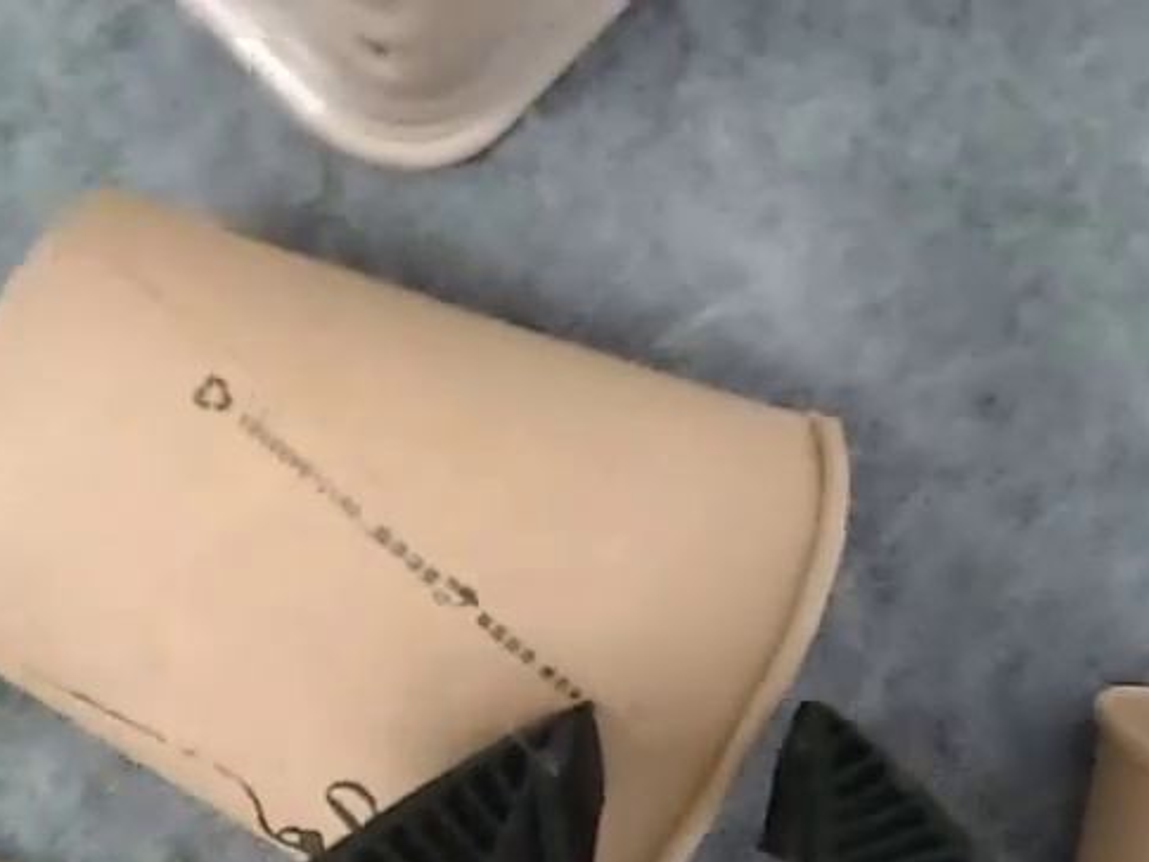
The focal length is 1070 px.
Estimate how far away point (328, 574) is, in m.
0.123
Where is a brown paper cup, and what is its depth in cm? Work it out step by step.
Pixel: (304, 526)
Endpoints: (214, 804), (488, 320)
Apparent span = √((488 − 214)² + (804 − 320)²) = 556 px
Physical span ≈ 6.7 cm
Depth = focal length × physical span / apparent span = 1070 × 6.7 / 556 = 12.9 cm
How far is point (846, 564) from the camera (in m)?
0.162
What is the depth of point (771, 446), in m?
0.131
